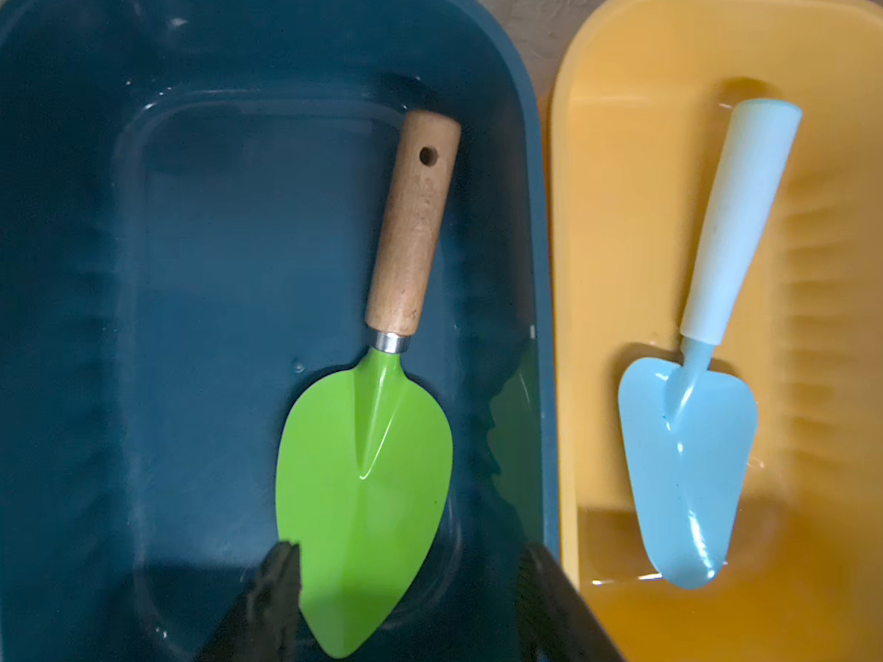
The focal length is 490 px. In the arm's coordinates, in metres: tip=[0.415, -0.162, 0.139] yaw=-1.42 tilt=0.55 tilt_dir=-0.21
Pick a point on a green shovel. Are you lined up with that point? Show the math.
Green shovel: at (366, 470)
Where the gripper would land: (365, 434)
Offset right in the picture ≈ 0.000 m
Offset up in the picture ≈ -0.013 m
Picture right, in the arm's axes = (cos(yaw), sin(yaw)) = (cos(-1.42), sin(-1.42)) = (0.150, -0.989)
Picture up, in the arm's axes = (-sin(yaw), cos(yaw)) = (0.989, 0.150)
Move = offset right * picture right + offset up * picture up = 0.000 * (0.150, -0.989) + (-0.013) * (0.989, 0.150) = (-0.013, -0.002) m
Target = tip + move = (0.415, -0.162) + (-0.013, -0.002) = (0.402, -0.164) m
Length of the move = sqrt((-0.013)^2 + (-0.002)^2) = 0.013 m
Lined up (within 0.02 m)? 0.013 < 0.02, so yes
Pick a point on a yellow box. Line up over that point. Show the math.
Yellow box: at (874, 318)
Where the gripper would land: (365, 434)
Offset right in the picture ≈ 0.214 m
Offset up in the picture ≈ 0.042 m
Picture right, in the arm's axes = (cos(yaw), sin(yaw)) = (cos(-1.42), sin(-1.42)) = (0.150, -0.989)
Picture up, in the arm's axes = (-sin(yaw), cos(yaw)) = (0.989, 0.150)
Move = offset right * picture right + offset up * picture up = 0.214 * (0.150, -0.989) + 0.042 * (0.989, 0.150) = (0.074, -0.205) m
Target = tip + move = (0.415, -0.162) + (0.074, -0.205) = (0.489, -0.367) m
Length of the move = sqrt(0.074^2 + (-0.205)^2) = 0.218 m
Lined up to begin with (within 0.02 m)? 0.218 >= 0.02, so no
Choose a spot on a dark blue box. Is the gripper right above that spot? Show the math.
Dark blue box: at (39, 244)
Where the gripper would land: (365, 434)
Offset right in the picture ≈ -0.104 m
Offset up in the picture ≈ 0.066 m
Picture right, in the arm's axes = (cos(yaw), sin(yaw)) = (cos(-1.42), sin(-1.42)) = (0.150, -0.989)
Picture up, in the arm's axes = (-sin(yaw), cos(yaw)) = (0.989, 0.150)
Move = offset right * picture right + offset up * picture up = -0.104 * (0.150, -0.989) + 0.066 * (0.989, 0.150) = (0.050, 0.113) m
Target = tip + move = (0.415, -0.162) + (0.050, 0.113) = (0.465, -0.049) m
Length of the move = sqrt(0.050^2 + 0.113^2) = 0.124 m
Lined up (within 0.02 m)? 0.124 >= 0.02, so no
